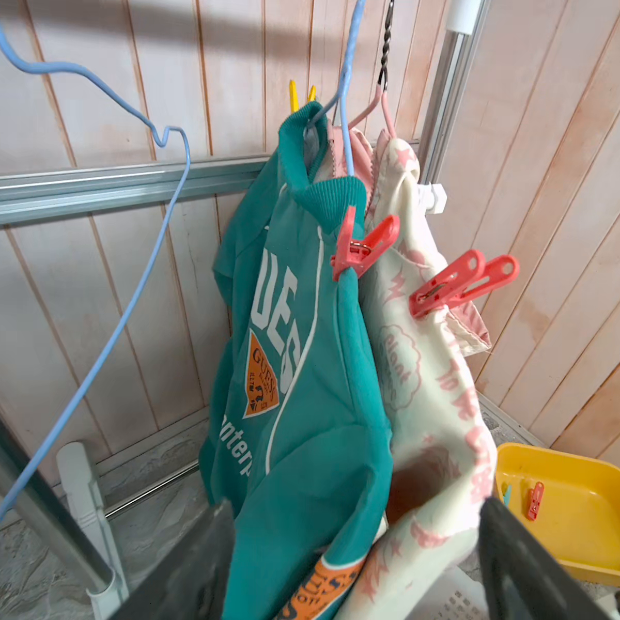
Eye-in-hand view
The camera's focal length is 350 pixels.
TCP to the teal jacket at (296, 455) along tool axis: 85 mm
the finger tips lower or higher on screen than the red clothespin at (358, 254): Lower
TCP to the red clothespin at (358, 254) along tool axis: 108 mm
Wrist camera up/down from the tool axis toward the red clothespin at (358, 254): Up
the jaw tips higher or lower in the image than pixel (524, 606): Higher
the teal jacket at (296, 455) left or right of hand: Left
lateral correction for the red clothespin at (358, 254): 2 mm right
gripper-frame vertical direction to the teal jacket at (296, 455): Down
